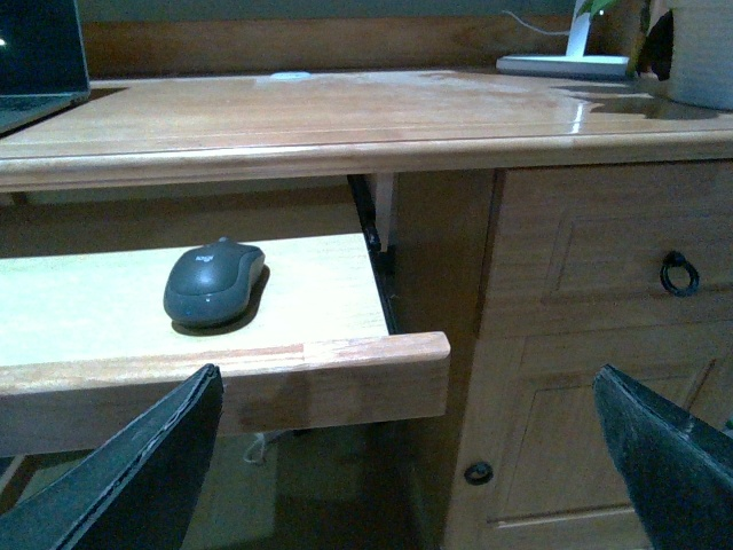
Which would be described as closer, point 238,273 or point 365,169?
point 238,273

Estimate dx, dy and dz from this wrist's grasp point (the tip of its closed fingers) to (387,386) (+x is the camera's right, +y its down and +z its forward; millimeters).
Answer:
(3, 32, 134)

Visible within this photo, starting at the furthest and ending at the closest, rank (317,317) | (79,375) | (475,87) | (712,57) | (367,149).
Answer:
(475,87) > (712,57) > (367,149) > (317,317) > (79,375)

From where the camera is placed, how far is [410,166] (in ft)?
1.201

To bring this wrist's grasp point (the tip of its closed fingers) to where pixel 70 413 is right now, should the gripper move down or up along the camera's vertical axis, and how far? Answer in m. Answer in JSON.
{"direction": "down", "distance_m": 0.042}

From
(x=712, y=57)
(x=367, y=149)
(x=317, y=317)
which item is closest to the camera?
(x=317, y=317)

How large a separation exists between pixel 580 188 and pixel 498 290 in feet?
0.397

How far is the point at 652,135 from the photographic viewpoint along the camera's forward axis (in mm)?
377

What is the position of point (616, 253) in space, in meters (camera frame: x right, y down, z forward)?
(0.246, -0.026, 0.446)

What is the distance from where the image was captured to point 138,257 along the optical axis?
1.186 ft

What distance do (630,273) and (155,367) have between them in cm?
44.5

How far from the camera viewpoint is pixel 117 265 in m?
0.351

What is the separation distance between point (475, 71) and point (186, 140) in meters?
0.519

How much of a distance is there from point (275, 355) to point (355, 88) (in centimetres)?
47.2

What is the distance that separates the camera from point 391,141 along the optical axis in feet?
1.198

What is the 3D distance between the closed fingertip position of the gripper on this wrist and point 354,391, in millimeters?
138

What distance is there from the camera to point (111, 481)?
0.217ft

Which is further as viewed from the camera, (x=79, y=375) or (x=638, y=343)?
(x=638, y=343)

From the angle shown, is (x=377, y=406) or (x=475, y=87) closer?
(x=377, y=406)

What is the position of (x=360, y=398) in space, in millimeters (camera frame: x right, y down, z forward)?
(-3, 61, 235)

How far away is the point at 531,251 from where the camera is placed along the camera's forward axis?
1.428 ft

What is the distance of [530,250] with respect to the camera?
434mm

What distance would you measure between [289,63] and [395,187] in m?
0.529

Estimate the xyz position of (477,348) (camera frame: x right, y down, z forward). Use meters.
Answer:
(0.120, 0.075, 0.499)

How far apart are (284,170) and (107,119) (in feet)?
0.771

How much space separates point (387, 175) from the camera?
1.274 ft

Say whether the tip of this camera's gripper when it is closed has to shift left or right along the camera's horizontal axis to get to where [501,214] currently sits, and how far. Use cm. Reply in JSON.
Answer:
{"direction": "right", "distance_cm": 11.3}
